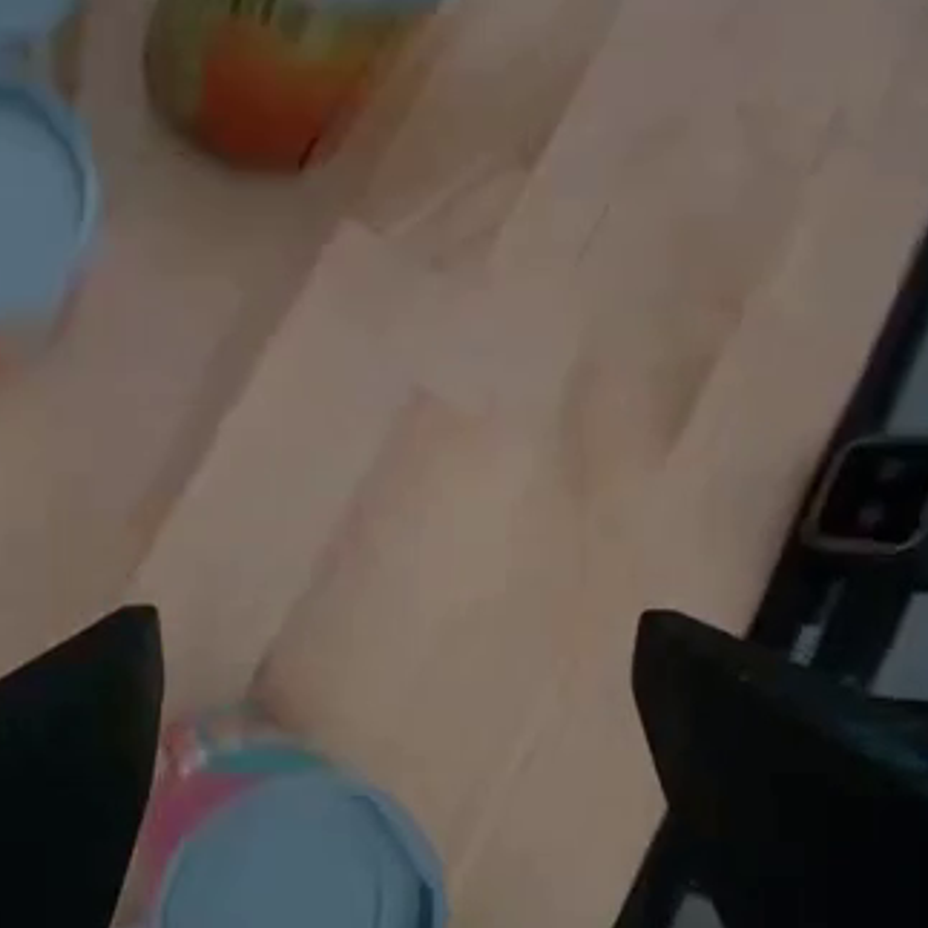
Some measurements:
<question>In the end effector's frame, what's the up/down move from the current aim to the pale-blue-topped can at <280, 889>? Give it in mm. Return JSON. Use signs: + is up.</question>
<answer>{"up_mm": -91}</answer>
<question>Should the TCP slide left or right to align with the pale-blue-topped can at <280, 889>? Return JSON.</question>
<answer>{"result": "left"}</answer>
